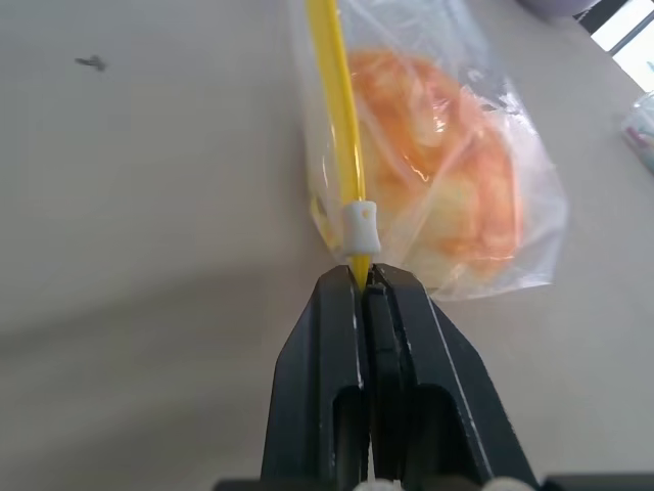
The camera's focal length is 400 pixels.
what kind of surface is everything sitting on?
a plain, light grey surface
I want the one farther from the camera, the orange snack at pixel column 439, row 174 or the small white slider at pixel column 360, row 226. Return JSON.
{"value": "orange snack"}
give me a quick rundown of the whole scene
A black gripper is closed on the end of a yellow zip strip with a small white slider, along the edge of a clear bag. Inside the bag is something orange and pale yellow. The bag is on a plain grey surface, with a couple of other items partly visible at the upper right.
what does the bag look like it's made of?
It looks like thin, clear plastic.
